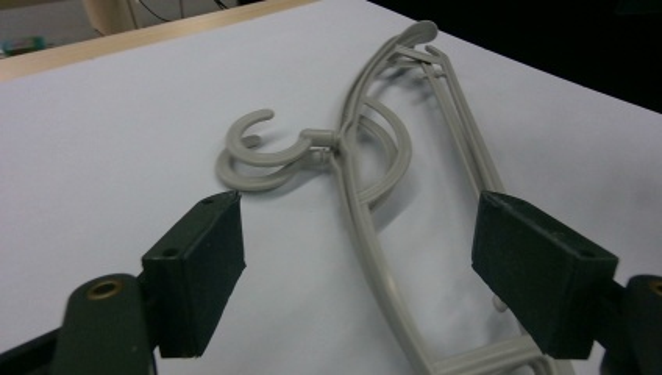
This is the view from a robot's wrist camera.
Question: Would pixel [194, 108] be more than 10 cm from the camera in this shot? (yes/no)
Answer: Yes

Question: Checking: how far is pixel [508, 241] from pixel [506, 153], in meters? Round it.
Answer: Estimated: 0.24 m.

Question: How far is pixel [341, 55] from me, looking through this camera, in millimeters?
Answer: 406 mm, roughly.

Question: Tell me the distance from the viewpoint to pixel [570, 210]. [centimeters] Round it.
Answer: Approximately 26 cm.

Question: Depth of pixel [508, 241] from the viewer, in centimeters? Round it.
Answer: Estimated at 9 cm.

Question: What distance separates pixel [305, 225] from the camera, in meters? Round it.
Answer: 0.22 m or so.

